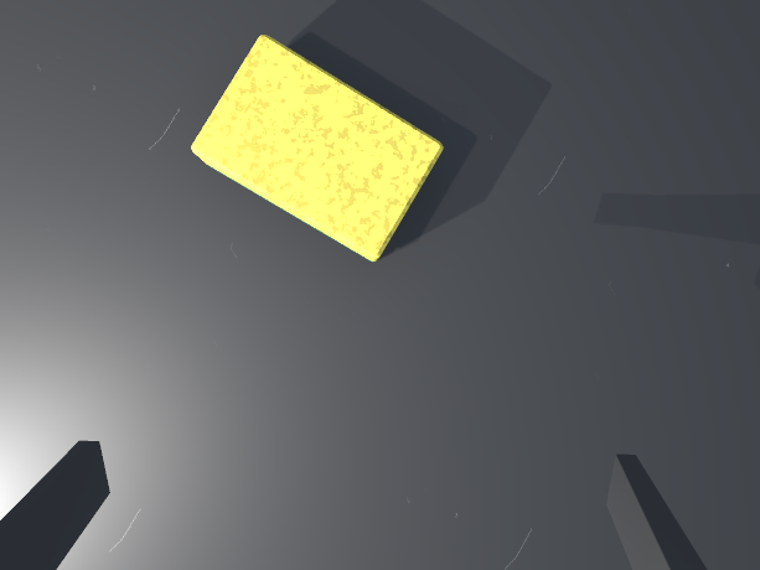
Prompt: is it lined up with the sponge @ (316, 148) within 0.02 meters or not
Answer yes or no.
Response: No.

Prompt: Along the approach direction, how far is the sponge @ (316, 148) past the fingertips? Measure in m. Just the number.
Response: 0.222

Prompt: offset fingertips→the surface at (88, 37), gripper frame, all three axes
Measure in m. Just the number. Use signs: + is right and up and forward.
Response: [-0.171, 0.084, 0.266]

Prompt: Please report the distance between the fingertips and the surface at (143, 347). Measure in m. Just the number.
Response: 0.259

Prompt: Is the surface at (60, 257) on the gripper's right or left side?
Response: left

Prompt: How far does the hand need to go straight ahead to be even with the surface at (60, 257)? Measure in m. Just the number.
Response: 0.217

